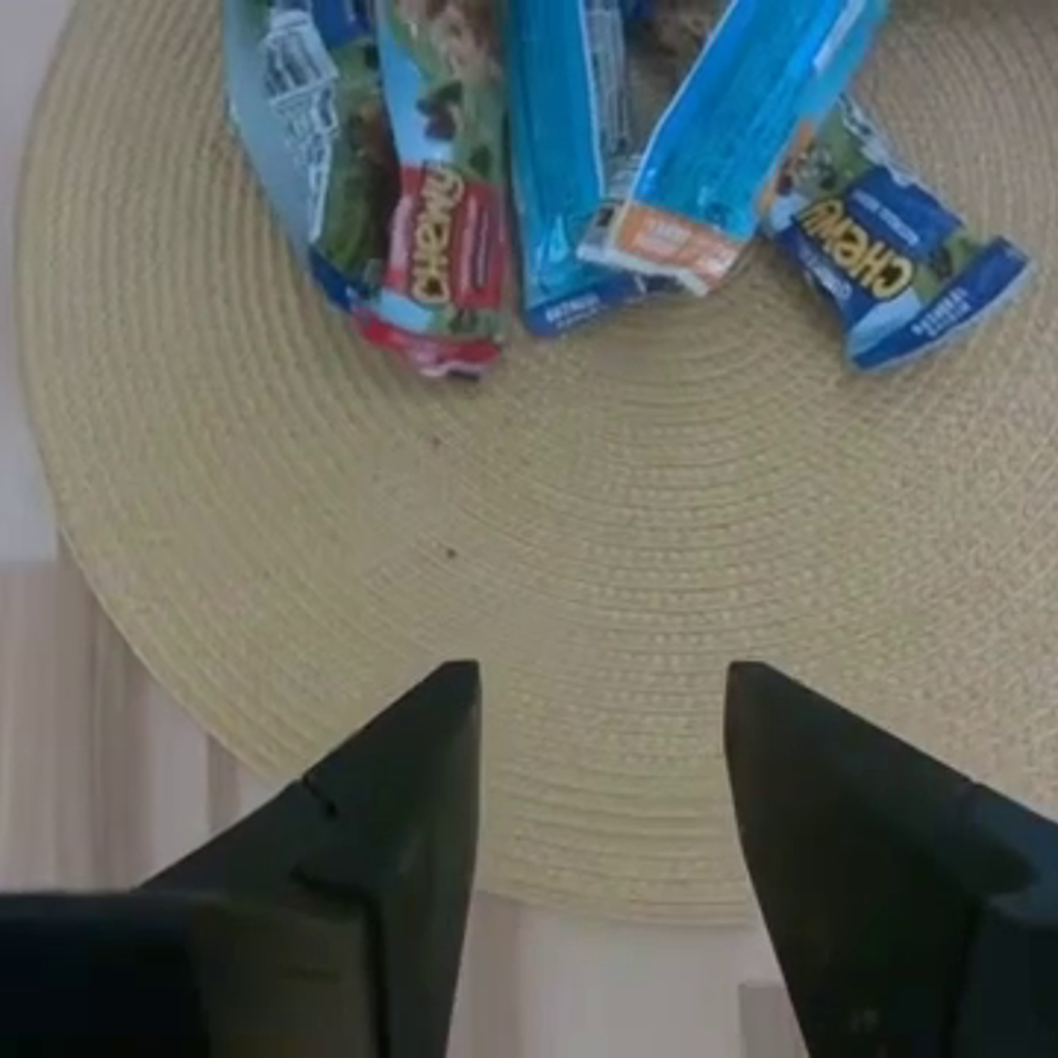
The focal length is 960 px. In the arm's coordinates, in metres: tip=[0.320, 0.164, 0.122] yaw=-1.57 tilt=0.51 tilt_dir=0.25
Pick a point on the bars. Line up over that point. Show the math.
Bars: at (703, 163)
Where the gripper would land: (630, 678)
Offset right in the image ≈ 0.018 m
Offset up in the image ≈ 0.114 m
Image right, in the arm's axes = (cos(yaw), sin(yaw)) = (cos(-1.57), sin(-1.57)) = (0.001, -1.000)
Image up, in the arm's axes = (-sin(yaw), cos(yaw)) = (1.000, 0.001)
Move = offset right · image right + offset up · image up = 0.018 · (0.001, -1.000) + 0.114 · (1.000, 0.001) = (0.114, -0.018) m
Goal = tip + move = (0.320, 0.164) + (0.114, -0.018) = (0.434, 0.146) m
Distance to move = √(0.114² + (-0.018)²) = 0.115 m
Lined up before moving (within 0.02 m)? 0.115 ≥ 0.02, so no
